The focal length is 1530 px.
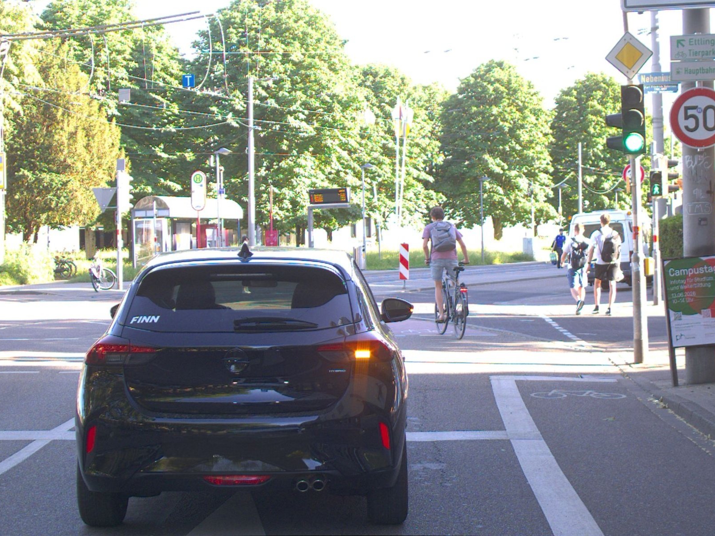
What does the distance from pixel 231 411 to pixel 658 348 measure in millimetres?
14139

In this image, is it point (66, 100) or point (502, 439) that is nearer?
point (502, 439)

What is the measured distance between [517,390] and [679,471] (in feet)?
17.2

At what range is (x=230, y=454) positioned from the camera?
723 centimetres

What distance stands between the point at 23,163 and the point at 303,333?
56.0 metres

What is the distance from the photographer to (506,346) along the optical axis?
20871 mm

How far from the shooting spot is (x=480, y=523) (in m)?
8.15

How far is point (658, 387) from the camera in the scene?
15453mm

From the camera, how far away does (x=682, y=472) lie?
983cm

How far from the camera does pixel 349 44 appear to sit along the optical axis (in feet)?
242

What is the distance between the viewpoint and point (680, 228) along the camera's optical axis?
36.0 metres

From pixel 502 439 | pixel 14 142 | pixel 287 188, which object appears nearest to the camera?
pixel 502 439

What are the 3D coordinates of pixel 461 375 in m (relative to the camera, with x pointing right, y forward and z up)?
(1.14, 16.78, -1.17)

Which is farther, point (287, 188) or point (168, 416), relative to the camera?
point (287, 188)

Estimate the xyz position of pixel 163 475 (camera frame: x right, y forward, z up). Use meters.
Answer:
(-0.90, 7.10, -0.96)

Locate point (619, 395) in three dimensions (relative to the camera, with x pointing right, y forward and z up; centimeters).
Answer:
(250, 1461, -121)

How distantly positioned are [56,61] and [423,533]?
55.3 meters

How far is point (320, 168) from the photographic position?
7324cm

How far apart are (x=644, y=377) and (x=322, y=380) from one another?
9.98 m

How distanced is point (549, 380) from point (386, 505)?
894cm

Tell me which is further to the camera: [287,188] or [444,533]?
[287,188]

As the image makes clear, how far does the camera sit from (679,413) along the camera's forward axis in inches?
520

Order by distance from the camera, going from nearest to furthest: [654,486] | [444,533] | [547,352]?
[444,533], [654,486], [547,352]
